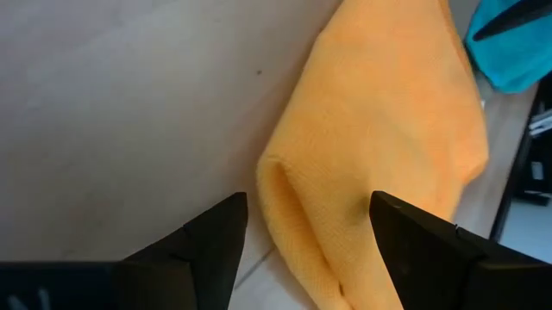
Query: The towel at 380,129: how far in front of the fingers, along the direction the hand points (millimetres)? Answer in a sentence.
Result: The gripper's remaining advance to be level with the towel at 380,129 is 39 millimetres.
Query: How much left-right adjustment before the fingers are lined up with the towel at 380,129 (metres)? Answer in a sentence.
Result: The left/right displacement of the towel at 380,129 relative to the tool tip is 0.041 metres right.
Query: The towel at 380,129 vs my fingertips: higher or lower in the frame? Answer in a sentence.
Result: In the frame, the towel at 380,129 appears higher than the fingertips.
